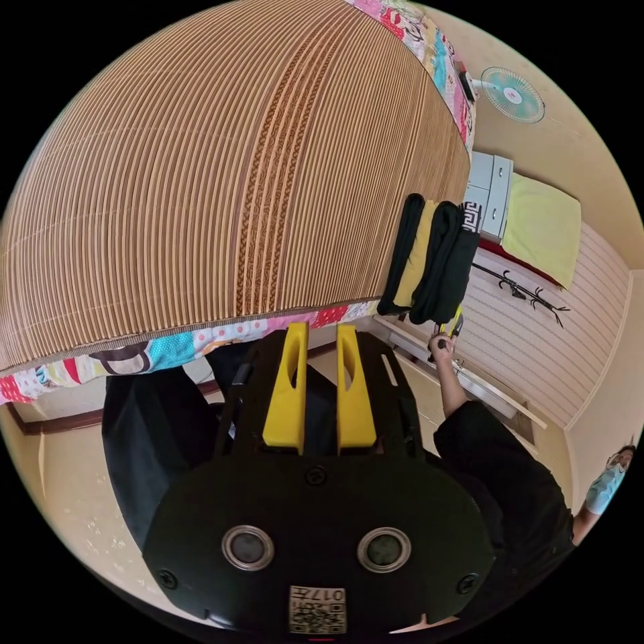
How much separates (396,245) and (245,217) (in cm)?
31.7

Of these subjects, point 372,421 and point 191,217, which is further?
point 191,217

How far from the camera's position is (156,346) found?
0.451ft

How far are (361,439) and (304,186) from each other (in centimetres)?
23.0

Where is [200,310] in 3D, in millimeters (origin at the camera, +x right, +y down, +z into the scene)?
(-122, -19, 161)

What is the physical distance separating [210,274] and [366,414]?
0.172 meters

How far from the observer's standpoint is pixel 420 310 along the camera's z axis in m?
0.404

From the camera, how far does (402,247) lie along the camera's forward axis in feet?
1.174

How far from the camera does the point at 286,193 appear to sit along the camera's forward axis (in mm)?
164

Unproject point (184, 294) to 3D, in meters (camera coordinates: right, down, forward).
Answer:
(-0.129, -0.032, 0.142)

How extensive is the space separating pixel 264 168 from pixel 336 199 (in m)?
0.104

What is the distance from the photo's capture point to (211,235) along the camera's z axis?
0.450ft

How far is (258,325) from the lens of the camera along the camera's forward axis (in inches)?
8.49

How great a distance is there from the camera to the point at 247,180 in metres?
0.132

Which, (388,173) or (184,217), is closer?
(184,217)

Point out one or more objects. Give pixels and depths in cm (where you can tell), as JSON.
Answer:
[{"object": "fan", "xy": [513, 94]}, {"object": "white cabinet", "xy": [490, 188]}, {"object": "woven bamboo mat", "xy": [201, 168]}, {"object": "patchwork sheet", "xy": [168, 349], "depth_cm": 14.8}]

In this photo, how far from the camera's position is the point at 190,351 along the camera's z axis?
0.562ft

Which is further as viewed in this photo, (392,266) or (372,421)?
(392,266)
